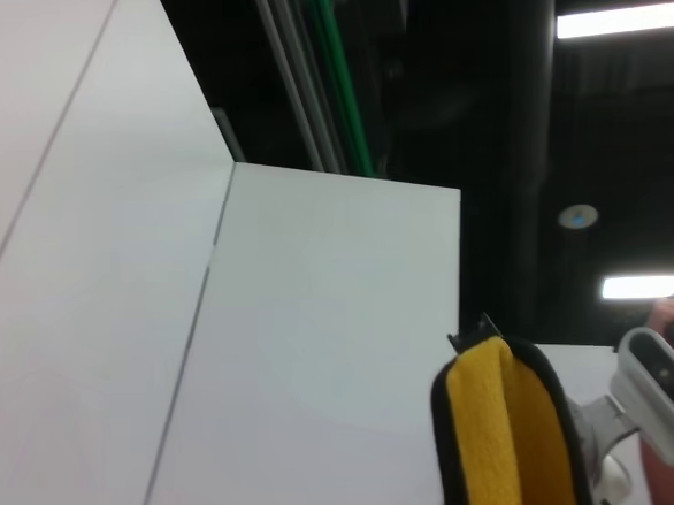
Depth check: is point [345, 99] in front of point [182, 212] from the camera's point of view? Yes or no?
no
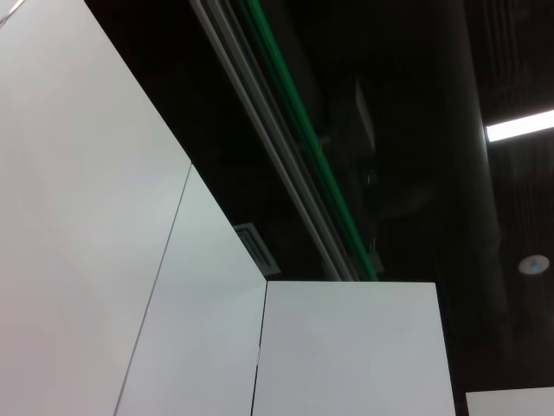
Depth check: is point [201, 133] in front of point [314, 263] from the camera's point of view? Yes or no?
yes
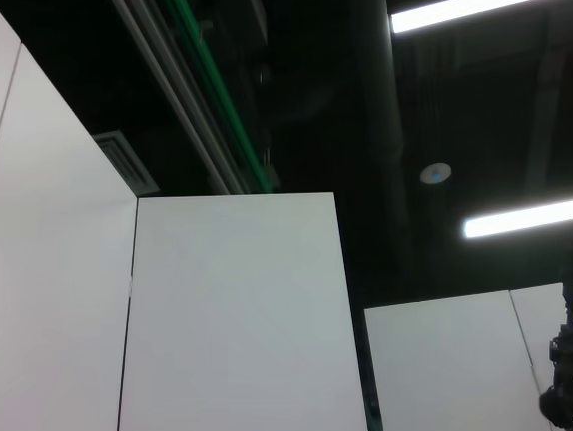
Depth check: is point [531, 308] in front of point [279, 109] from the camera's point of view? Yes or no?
yes
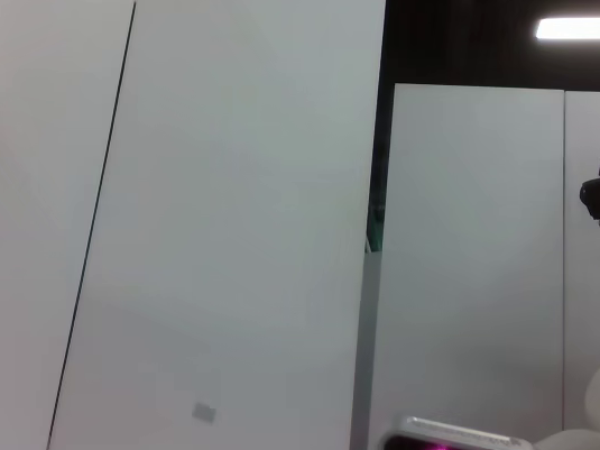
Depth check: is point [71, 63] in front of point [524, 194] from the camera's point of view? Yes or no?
yes
